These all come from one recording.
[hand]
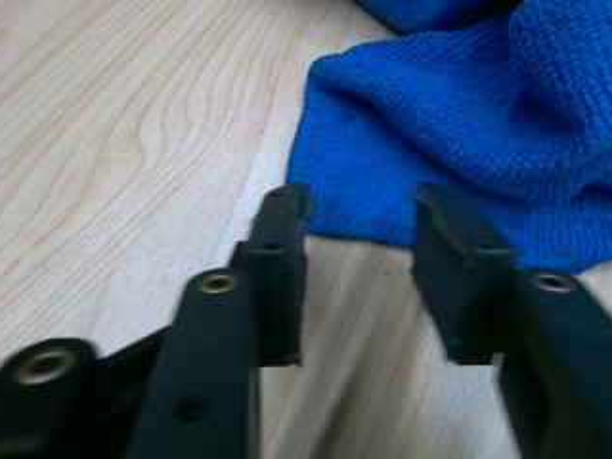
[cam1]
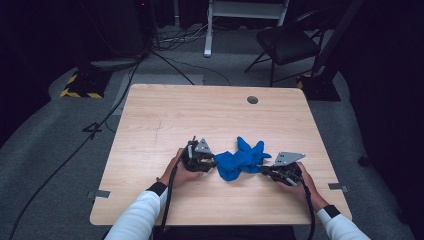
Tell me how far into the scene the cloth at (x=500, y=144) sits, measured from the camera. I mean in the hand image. 10.6 centimetres
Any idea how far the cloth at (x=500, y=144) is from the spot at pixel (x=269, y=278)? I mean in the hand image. 7.2 centimetres
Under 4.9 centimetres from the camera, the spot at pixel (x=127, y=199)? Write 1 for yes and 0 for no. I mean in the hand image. 0
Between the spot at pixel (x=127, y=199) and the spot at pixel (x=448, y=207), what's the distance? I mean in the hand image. 8.8 centimetres
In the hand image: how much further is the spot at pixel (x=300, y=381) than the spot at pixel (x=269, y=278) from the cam 2.2 centimetres
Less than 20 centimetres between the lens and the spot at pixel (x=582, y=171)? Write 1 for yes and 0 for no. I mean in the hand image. 1
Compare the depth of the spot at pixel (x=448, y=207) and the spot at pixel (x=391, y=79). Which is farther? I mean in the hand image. the spot at pixel (x=391, y=79)
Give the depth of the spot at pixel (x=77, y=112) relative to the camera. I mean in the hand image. 13.7 centimetres
